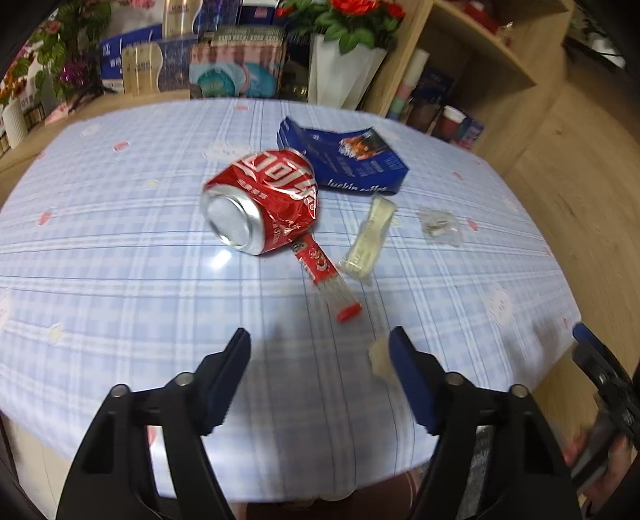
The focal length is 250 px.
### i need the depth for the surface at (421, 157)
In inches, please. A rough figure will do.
17 inches.

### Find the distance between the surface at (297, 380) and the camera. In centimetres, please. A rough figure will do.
16 centimetres.

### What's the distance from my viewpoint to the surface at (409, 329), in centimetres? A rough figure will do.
20 centimetres.

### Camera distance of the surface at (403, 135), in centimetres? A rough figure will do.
47 centimetres.

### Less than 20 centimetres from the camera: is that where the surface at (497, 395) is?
Yes.

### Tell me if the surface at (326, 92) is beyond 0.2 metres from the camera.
Yes.

